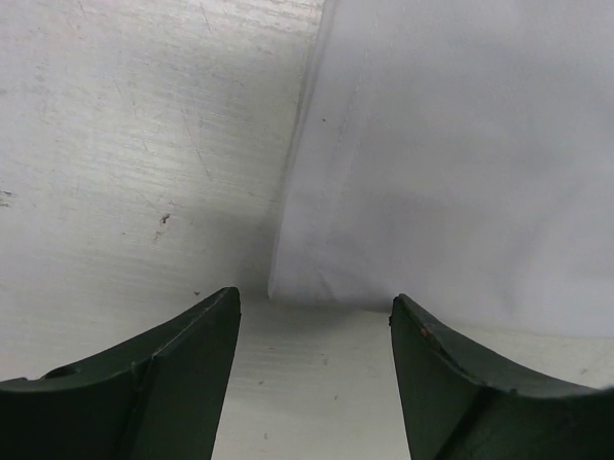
Tell me which way, left or right, the TCP should go for the white cloth near (474, 172). Hmm, right.
how much further does the gripper need to advance to be level with the white cloth near (474, 172) About 3.0 centimetres along the axis.
